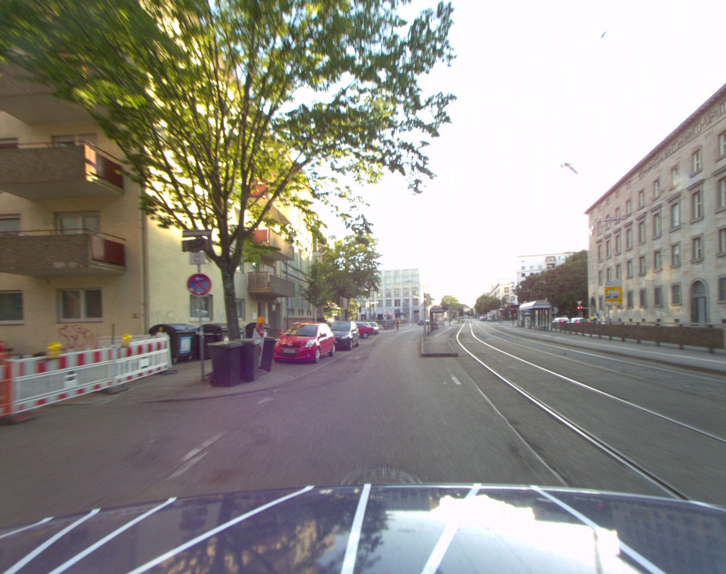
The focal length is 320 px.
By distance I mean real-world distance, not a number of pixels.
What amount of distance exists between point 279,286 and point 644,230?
46.3 meters

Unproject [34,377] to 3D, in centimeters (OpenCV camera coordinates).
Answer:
(-592, 165, 581)

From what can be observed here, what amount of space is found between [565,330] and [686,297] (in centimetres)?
1788

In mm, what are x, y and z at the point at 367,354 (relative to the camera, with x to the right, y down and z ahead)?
(237, 3385, 15729)

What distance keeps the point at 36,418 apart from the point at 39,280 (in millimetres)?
8319

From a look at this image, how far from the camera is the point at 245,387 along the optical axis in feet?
26.3

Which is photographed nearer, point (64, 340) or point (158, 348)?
point (158, 348)

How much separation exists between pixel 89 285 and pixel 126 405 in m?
7.28

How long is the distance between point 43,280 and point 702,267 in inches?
1859

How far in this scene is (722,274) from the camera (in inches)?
1099

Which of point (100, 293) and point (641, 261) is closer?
point (100, 293)

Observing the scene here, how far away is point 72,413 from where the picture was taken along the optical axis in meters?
6.59

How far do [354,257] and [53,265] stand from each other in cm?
2395

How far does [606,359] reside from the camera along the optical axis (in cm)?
1205

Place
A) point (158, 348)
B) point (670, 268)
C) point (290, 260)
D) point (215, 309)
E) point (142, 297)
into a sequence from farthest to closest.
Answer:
point (670, 268) > point (290, 260) > point (215, 309) > point (142, 297) > point (158, 348)

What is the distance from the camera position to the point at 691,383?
7.48 metres

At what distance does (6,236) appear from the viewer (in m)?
11.0

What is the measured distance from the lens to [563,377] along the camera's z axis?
8.49 metres

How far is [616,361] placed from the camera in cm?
1129

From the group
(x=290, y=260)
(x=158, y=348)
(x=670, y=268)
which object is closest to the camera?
(x=158, y=348)

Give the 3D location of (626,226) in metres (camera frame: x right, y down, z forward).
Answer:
(36.08, -8.06, 45.02)

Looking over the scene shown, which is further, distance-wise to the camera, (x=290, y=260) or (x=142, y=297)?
(x=290, y=260)

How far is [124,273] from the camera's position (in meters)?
11.8
